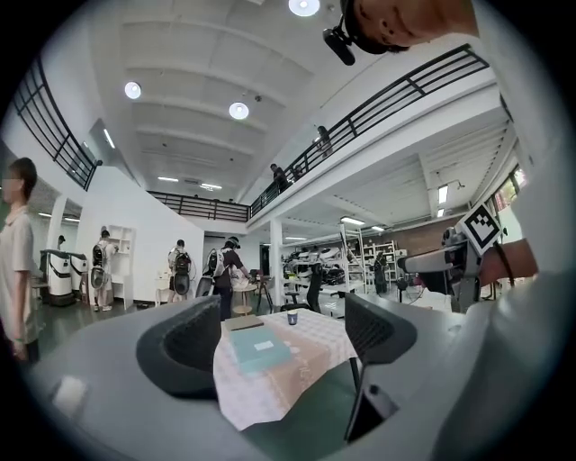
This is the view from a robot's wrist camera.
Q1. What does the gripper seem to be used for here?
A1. Possibly handling items on the small table

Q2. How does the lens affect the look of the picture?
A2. The wide fisheye lens bends straight lines and leaves dark, rounded corners.

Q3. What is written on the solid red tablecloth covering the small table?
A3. The tablecloth isn't solid red; it is a pale checkered cloth in white and pinkish beige.

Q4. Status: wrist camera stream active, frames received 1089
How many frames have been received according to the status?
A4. 1089 frames

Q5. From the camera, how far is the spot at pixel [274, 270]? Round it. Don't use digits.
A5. three hundred forty-five centimetres

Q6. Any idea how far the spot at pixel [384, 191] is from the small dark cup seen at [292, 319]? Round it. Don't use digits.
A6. three hundred forty-three centimetres

